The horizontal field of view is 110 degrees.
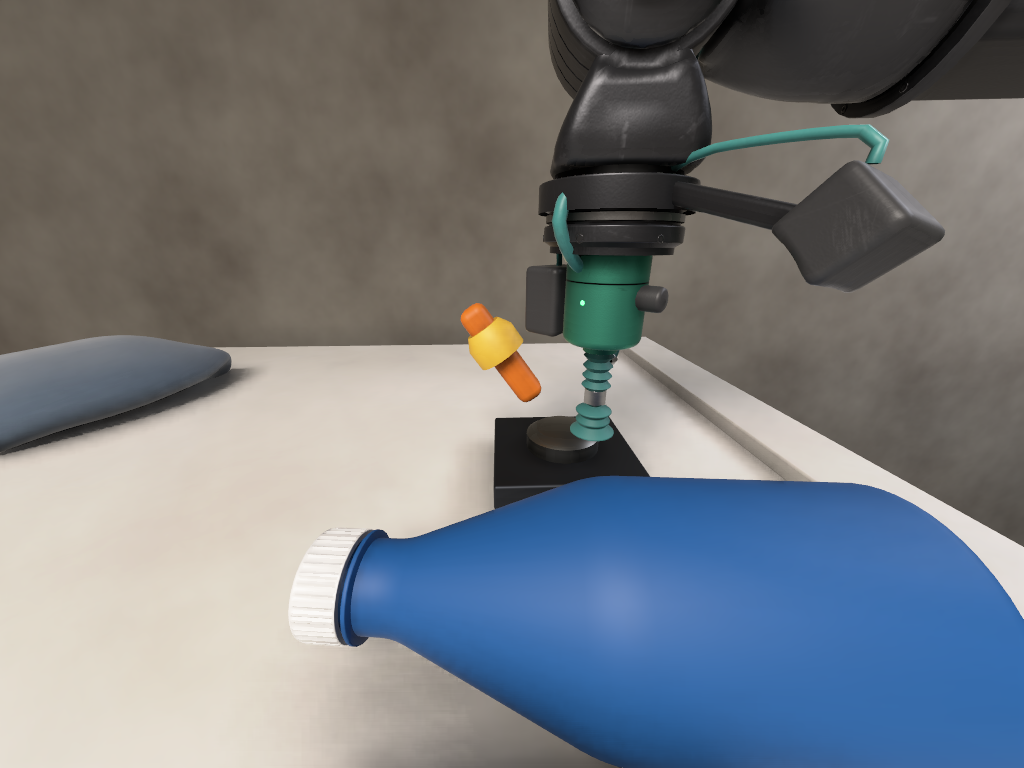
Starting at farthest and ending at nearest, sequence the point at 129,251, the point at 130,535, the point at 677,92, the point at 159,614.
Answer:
1. the point at 129,251
2. the point at 130,535
3. the point at 159,614
4. the point at 677,92

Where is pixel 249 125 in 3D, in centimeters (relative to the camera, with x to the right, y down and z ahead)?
(-43.1, -42.4, 59.0)

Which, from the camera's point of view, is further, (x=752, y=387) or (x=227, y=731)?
(x=752, y=387)

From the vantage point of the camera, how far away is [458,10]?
0.551 metres

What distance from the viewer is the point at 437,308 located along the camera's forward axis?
0.701 meters

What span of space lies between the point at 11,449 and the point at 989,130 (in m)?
1.400

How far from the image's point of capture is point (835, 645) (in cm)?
8.5

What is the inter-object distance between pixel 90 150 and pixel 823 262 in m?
0.990

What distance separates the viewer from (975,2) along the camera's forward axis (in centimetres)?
11.2

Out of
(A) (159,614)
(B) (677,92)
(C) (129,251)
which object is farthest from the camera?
(C) (129,251)

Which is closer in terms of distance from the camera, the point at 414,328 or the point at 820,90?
the point at 820,90

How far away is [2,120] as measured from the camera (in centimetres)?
57.6

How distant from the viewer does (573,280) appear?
17.0cm

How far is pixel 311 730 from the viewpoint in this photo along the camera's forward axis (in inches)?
4.91

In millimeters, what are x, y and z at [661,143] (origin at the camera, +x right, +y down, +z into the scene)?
(54, -87, 130)

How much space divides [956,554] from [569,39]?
19.8 cm

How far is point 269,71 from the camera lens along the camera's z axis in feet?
1.862

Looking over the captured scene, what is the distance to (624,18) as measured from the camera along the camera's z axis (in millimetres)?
118

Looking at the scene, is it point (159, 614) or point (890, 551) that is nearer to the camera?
point (890, 551)

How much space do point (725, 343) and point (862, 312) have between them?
28.0cm

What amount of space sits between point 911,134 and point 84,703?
3.722ft

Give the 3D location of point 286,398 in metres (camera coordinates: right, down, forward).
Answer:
(-0.260, 0.017, 0.415)

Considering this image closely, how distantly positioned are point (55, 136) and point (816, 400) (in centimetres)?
150.0
